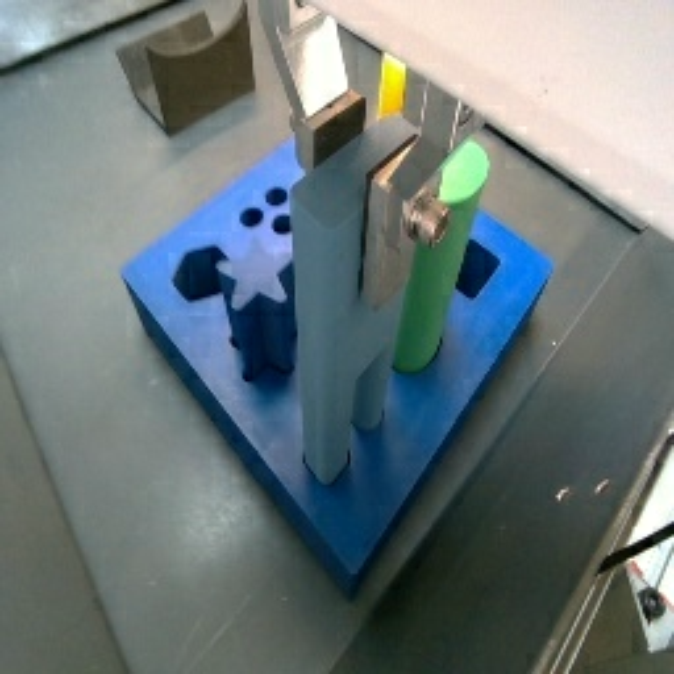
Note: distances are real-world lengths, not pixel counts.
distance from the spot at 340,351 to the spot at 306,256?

1.5 in.

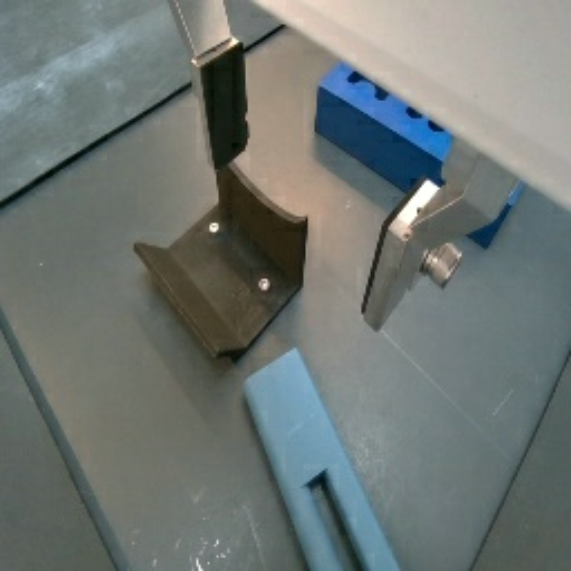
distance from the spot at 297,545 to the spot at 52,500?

6.9 in.

